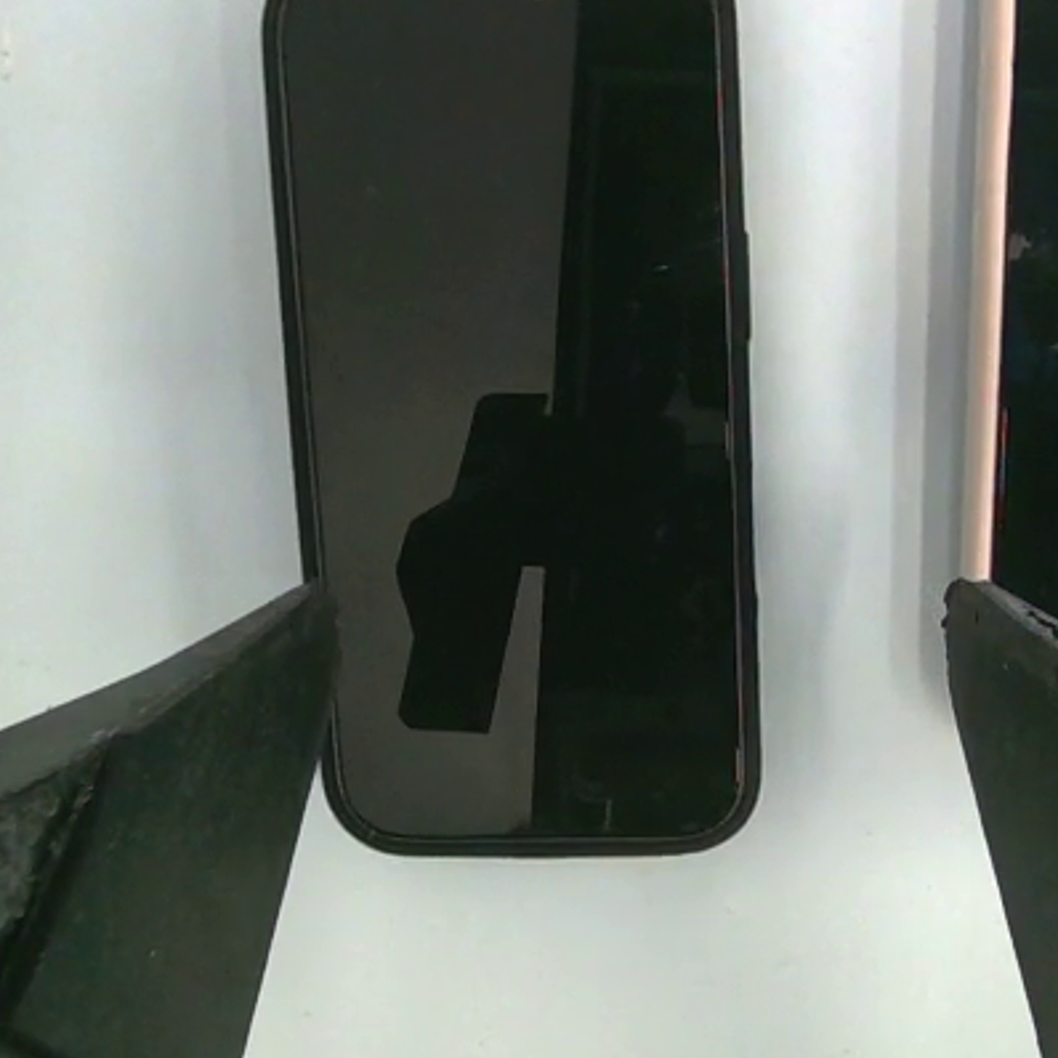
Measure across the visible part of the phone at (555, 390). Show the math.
Actual size ≈ 7.4 cm
Edges: (290, 403), (744, 381)
Size in pixels = √((744 − 290)² + (403 − 381)²) = 455 px
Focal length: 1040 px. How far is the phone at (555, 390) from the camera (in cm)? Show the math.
Distance = focal length × actual size / size in pixels = 1040 × 7.4 / 455 = 16.9 cm
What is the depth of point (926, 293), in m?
0.169
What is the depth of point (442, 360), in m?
0.167
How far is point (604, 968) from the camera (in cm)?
18.8
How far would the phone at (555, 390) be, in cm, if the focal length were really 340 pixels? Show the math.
Distance = focal length × actual size / size in pixels = 340 × 7.4 / 455 = 5.5 cm
